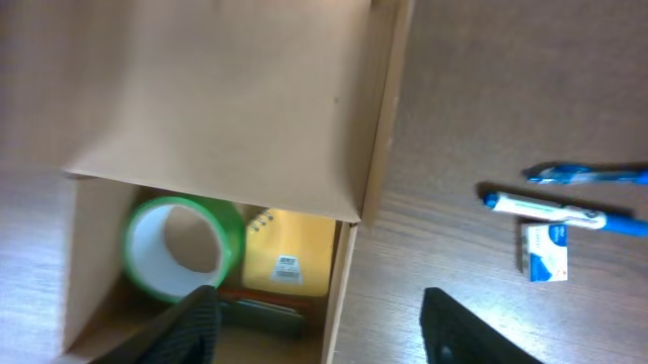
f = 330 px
the on-screen vertical direction for getting the green tape roll at <169, 281> to the box at <221, 99> is up
To line up with the gripper, the box at <221, 99> must be moved to the right in this image.
from the camera's view, the marker at <522, 206> is, relative to the green tape roll at <169, 281>, on the right.
